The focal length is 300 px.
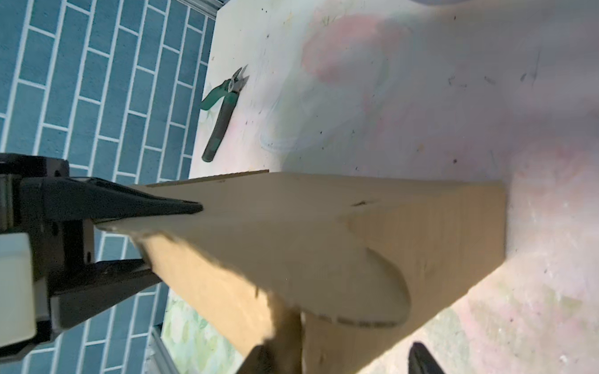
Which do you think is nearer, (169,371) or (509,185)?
(509,185)

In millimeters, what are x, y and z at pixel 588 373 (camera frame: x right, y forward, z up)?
(157, 147, -95)

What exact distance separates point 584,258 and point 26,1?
34.01 inches

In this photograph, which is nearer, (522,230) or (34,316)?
(34,316)

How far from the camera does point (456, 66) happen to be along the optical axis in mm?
229

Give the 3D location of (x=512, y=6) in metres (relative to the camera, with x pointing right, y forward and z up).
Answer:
(0.154, 0.200, 0.122)

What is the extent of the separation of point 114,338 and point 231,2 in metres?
0.728

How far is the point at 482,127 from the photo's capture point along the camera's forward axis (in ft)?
0.680

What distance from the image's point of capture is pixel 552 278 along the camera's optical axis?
0.538 ft

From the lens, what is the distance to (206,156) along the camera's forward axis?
23.98 inches

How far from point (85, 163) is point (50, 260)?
1.938ft

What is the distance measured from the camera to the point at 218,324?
0.122m

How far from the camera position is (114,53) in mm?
676

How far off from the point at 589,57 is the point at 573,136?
0.046 meters

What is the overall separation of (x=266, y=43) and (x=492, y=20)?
1.185ft

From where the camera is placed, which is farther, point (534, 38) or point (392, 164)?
point (392, 164)

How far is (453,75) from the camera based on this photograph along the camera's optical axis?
0.755ft

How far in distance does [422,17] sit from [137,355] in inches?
33.37

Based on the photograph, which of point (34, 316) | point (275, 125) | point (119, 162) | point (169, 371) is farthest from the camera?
point (119, 162)

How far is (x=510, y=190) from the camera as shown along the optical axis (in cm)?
18.8

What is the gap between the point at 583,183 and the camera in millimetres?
158

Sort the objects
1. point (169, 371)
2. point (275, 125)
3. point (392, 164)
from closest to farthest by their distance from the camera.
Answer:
point (392, 164), point (275, 125), point (169, 371)

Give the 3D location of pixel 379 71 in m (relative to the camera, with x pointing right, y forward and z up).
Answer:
(0.082, 0.294, 0.109)
